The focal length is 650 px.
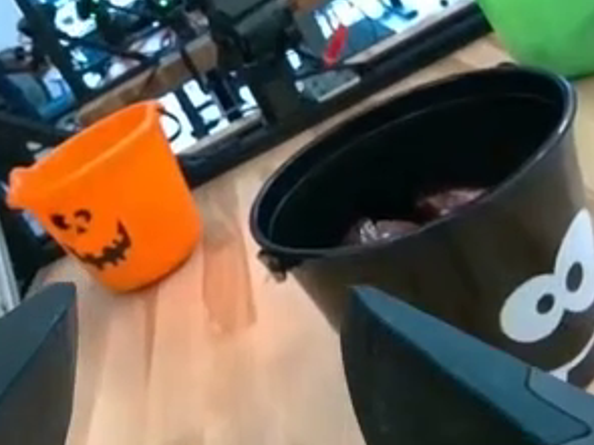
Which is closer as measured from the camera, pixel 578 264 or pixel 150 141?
pixel 578 264

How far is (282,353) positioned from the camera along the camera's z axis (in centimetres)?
39.5

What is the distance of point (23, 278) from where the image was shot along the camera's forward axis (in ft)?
2.604

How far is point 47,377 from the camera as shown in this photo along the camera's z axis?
0.080 meters

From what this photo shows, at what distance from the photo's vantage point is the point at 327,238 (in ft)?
1.156

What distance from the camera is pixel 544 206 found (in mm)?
256

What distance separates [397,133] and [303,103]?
15.97 inches

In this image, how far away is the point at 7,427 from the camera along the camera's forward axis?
6.6cm

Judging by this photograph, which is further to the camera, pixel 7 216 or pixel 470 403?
pixel 7 216

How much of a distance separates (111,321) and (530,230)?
362mm

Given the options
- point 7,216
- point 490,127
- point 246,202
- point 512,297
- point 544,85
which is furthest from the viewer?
point 7,216

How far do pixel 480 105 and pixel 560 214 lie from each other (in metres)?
0.099

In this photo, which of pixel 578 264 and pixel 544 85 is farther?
pixel 544 85

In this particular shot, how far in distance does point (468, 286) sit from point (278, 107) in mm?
526

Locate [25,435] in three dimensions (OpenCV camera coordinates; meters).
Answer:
(-0.032, 0.025, 0.073)

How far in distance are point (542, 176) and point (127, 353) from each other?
322 mm

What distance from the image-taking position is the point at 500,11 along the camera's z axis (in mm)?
554

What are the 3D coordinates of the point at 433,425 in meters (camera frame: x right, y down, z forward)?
(0.016, 0.024, 0.083)

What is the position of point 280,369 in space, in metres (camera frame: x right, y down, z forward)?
(-0.011, 0.084, 0.383)

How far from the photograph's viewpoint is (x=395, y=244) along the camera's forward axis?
0.801ft

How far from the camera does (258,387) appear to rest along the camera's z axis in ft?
1.236

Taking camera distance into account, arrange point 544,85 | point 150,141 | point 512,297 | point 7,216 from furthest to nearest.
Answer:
point 7,216
point 150,141
point 544,85
point 512,297

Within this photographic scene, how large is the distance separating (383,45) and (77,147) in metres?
0.376
